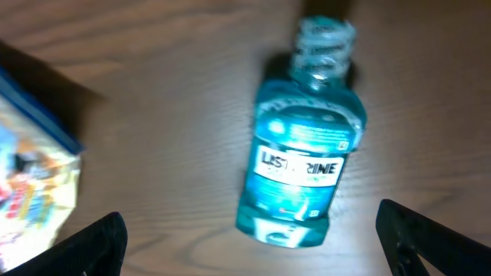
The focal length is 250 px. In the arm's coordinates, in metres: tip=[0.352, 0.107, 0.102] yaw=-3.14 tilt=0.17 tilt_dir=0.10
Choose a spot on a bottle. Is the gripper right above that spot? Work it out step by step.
Bottle: at (309, 114)
Spot straight below the gripper: (263, 141)
Gap right in the image: about 0.027 m
Gap up in the image: about 0.021 m
Image right, in the arm's axes = (cos(yaw), sin(yaw)) = (cos(-3.14), sin(-3.14)) = (-1.000, -0.002)
Image up, in the arm's axes = (-sin(yaw), cos(yaw)) = (0.002, -1.000)
Move = gap right * image right + gap up * image up = 0.027 * (-1.000, -0.002) + 0.021 * (0.002, -1.000) = (-0.027, -0.021) m
New position = tip + move = (0.352, 0.107) + (-0.027, -0.021) = (0.325, 0.086) m
Distance to move = sqrt((-0.027)^2 + (-0.021)^2) = 0.034 m
Lined up (within 0.02 m)? 0.034 >= 0.02, so no
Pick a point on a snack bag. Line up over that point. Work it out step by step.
Snack bag: at (40, 150)
Spot straight below the gripper: (263, 141)
Gap right in the image: about -0.158 m
Gap up in the image: about -0.014 m
Image right, in the arm's axes = (cos(yaw), sin(yaw)) = (cos(-3.14), sin(-3.14)) = (-1.000, -0.002)
Image up, in the arm's axes = (-sin(yaw), cos(yaw)) = (0.002, -1.000)
Move = gap right * image right + gap up * image up = -0.158 * (-1.000, -0.002) + (-0.014) * (0.002, -1.000) = (0.158, 0.014) m
New position = tip + move = (0.352, 0.107) + (0.158, 0.014) = (0.510, 0.121) m
Distance to move = sqrt(0.158^2 + 0.014^2) = 0.159 m
Lined up to begin with (within 0.02 m)? 0.159 >= 0.02, so no
